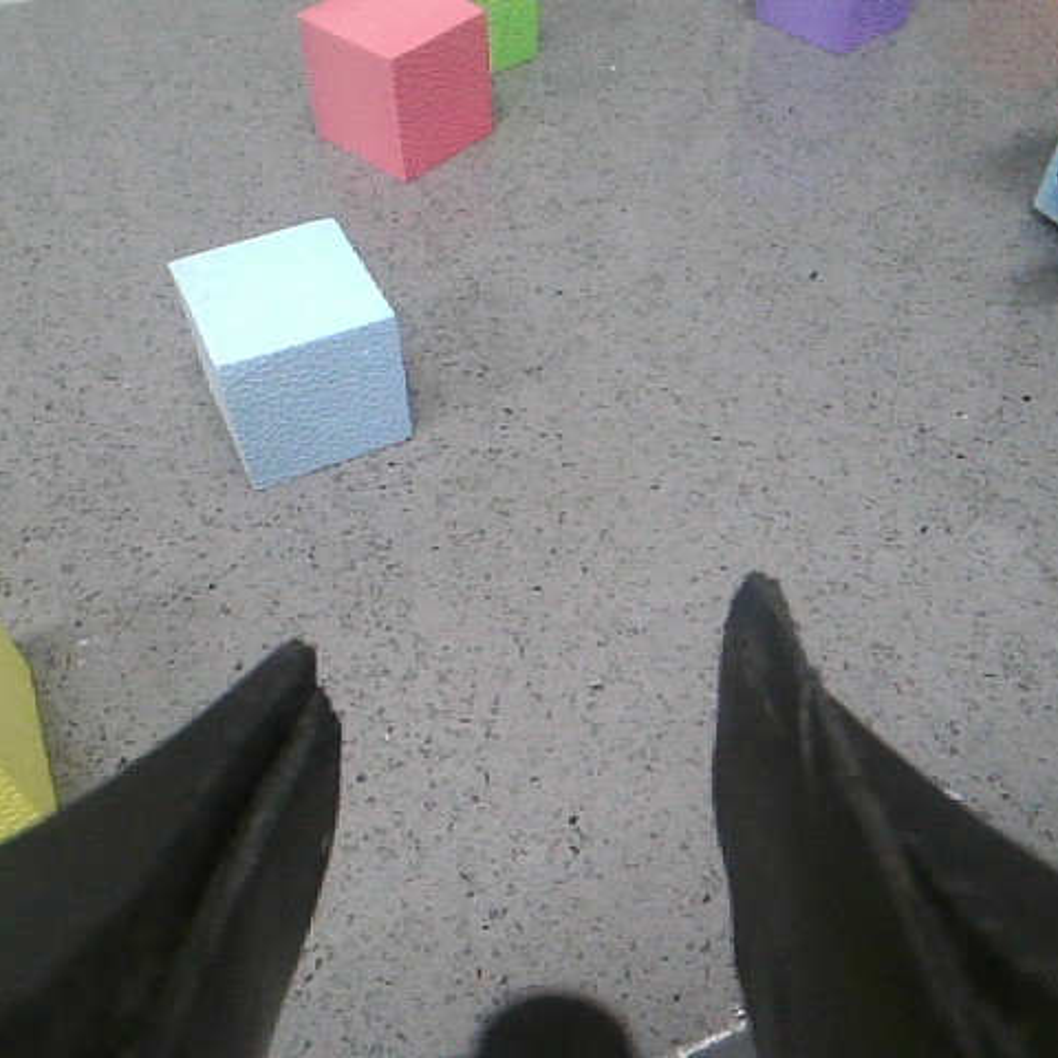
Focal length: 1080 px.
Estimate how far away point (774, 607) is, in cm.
11.4
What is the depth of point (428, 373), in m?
0.416
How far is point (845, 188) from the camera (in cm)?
49.4
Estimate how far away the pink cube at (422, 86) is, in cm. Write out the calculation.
Physical size: about 8.3 cm
Edges: (312, 94), (490, 82)
Apparent size = sqrt((490 - 312)^2 + (94 - 82)^2) = 178 px
Distance from the camera = focal length * physical size / apparent size = 1080 * 8.3 / 178 = 50.4 cm
